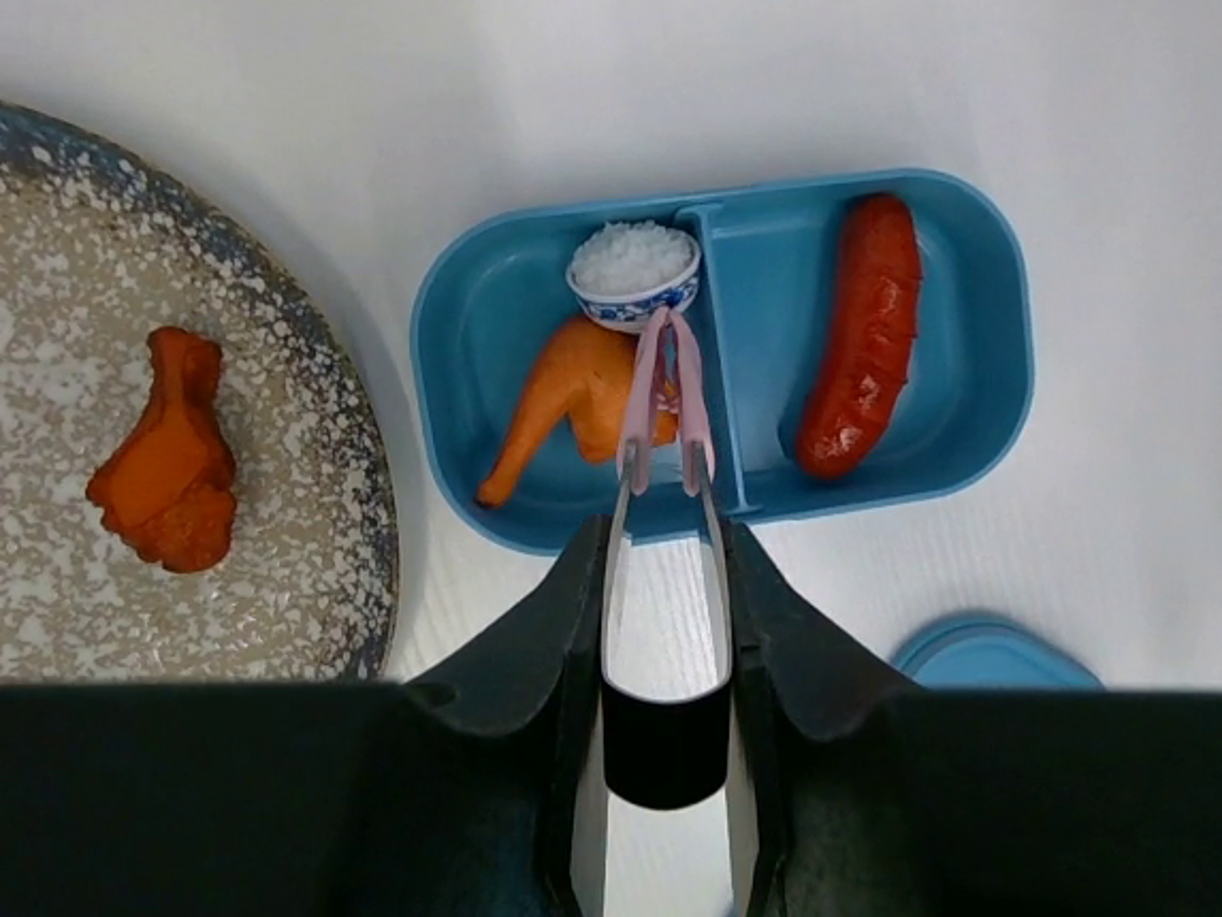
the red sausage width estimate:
2.6 cm
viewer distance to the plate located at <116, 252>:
25.5 cm
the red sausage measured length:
9.3 cm
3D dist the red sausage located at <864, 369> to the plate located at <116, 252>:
23.7 cm
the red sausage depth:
26.8 cm
